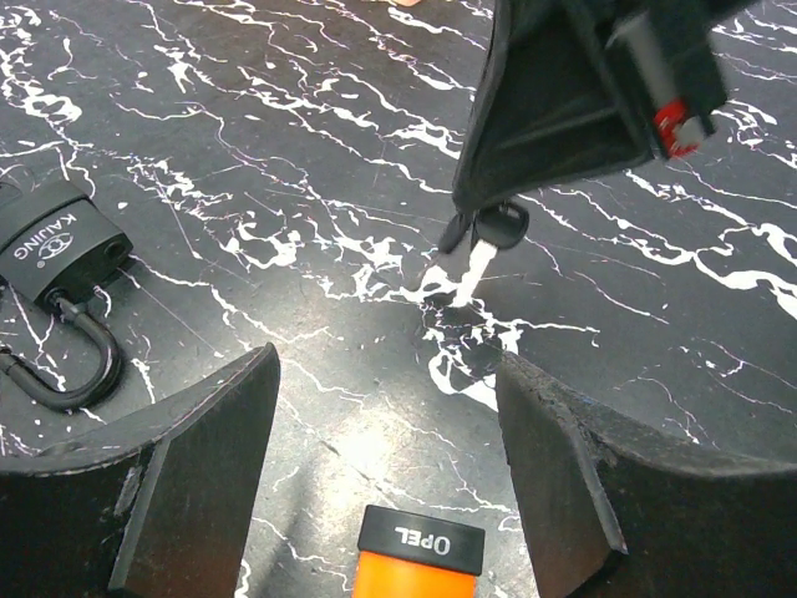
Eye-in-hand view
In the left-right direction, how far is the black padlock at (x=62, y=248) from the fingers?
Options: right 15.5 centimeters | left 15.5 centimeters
left 15.5 centimeters
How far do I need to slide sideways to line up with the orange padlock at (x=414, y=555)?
right 1.1 centimeters
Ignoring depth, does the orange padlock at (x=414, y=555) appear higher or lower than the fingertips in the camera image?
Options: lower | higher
lower
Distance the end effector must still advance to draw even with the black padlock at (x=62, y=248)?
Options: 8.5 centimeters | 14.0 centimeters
8.5 centimeters
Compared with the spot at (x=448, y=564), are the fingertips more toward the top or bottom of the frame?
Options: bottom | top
top
